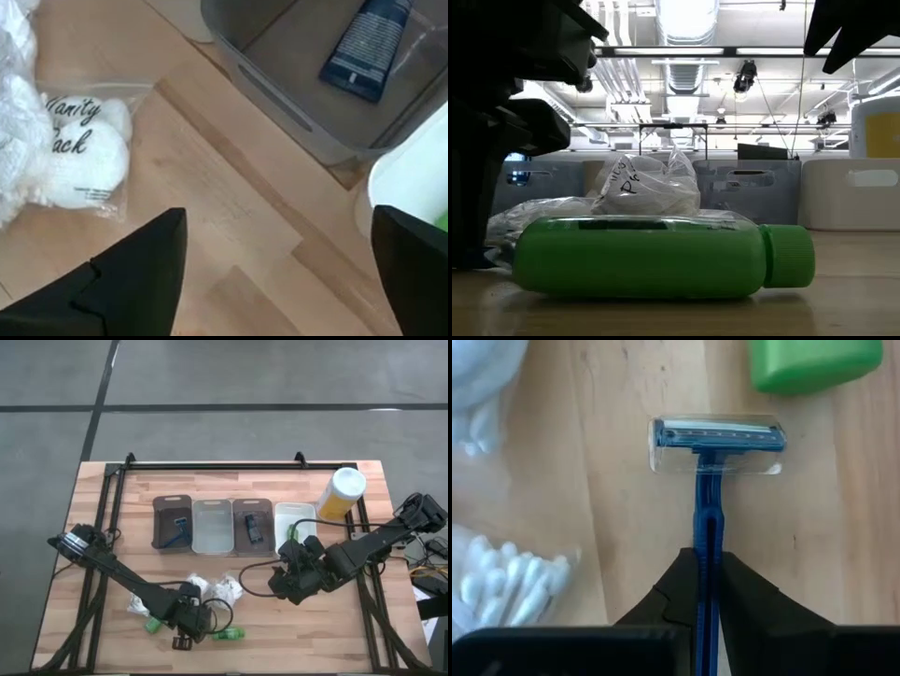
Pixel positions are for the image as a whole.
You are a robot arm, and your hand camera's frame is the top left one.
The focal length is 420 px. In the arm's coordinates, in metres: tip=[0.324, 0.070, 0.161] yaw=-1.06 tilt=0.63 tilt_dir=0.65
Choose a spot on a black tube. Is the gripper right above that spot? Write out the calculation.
Black tube: pixel (372, 25)
Spot straight below the gripper: (292, 255)
Error right in the image ~ 0.060 m
Error up in the image ~ 0.156 m
Image right, in the arm's axes = (cos(yaw), sin(yaw)) = (cos(-1.06), sin(-1.06)) = (0.489, -0.872)
Image up, in the arm's axes = (-sin(yaw), cos(yaw)) = (0.872, 0.489)
Move = error right * image right + error up * image up = 0.060 * (0.489, -0.872) + 0.156 * (0.872, 0.489) = (0.165, 0.024) m
New position = tip + move = (0.324, 0.070) + (0.165, 0.024) = (0.489, 0.094) m
Distance to move = sqrt(0.165**2 + 0.024**2) = 0.167 m
Lined up (within 0.02 m)? 0.167 >= 0.02, so no
